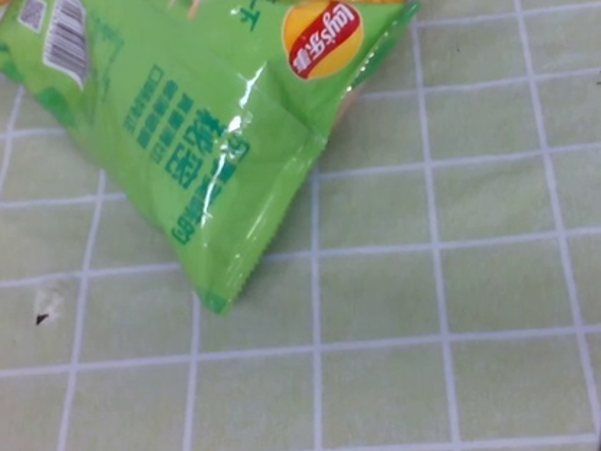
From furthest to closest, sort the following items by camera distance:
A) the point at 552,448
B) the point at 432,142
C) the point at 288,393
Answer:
the point at 432,142 → the point at 288,393 → the point at 552,448

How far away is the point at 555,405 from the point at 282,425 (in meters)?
0.10

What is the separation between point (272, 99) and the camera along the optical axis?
323 mm

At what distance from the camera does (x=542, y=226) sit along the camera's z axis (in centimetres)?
34.6

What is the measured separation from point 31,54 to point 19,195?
65 millimetres

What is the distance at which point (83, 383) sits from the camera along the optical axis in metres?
0.34

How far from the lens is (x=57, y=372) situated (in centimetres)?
34.6

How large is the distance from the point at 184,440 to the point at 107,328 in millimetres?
58

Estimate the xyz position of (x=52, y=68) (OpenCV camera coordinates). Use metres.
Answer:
(-0.112, -0.071, 0.400)

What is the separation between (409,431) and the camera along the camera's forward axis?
0.31 metres

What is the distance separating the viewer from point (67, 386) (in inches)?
13.45

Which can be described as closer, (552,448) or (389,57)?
(552,448)

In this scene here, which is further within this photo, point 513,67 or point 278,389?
point 513,67

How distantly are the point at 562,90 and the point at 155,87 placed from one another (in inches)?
6.90

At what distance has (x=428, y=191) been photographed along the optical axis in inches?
14.29

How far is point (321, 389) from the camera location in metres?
0.33

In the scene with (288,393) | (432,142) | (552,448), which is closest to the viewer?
(552,448)

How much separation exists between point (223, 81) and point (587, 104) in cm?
15.9

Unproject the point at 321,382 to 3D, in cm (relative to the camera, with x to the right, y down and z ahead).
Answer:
(0.8, 5.8, 32.7)

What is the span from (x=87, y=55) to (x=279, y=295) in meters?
0.13

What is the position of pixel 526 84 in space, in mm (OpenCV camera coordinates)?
(100, -62, 385)

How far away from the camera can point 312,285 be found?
34.8 cm

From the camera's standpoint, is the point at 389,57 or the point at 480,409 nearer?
the point at 480,409
